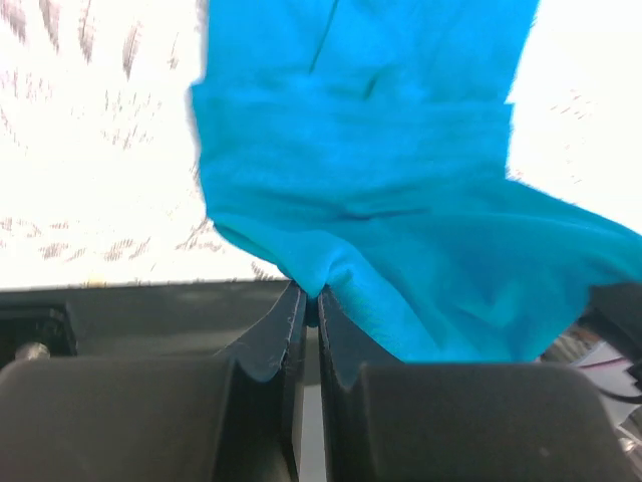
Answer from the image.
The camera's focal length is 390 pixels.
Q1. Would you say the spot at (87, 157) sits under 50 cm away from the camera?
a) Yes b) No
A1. a) Yes

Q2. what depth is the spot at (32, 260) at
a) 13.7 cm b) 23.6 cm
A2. b) 23.6 cm

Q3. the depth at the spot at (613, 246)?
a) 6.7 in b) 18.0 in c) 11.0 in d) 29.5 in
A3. a) 6.7 in

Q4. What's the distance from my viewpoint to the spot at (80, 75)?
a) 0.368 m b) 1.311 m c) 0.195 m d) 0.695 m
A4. c) 0.195 m

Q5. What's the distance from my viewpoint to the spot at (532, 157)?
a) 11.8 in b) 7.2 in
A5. a) 11.8 in

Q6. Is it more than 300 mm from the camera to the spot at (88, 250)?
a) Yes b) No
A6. b) No

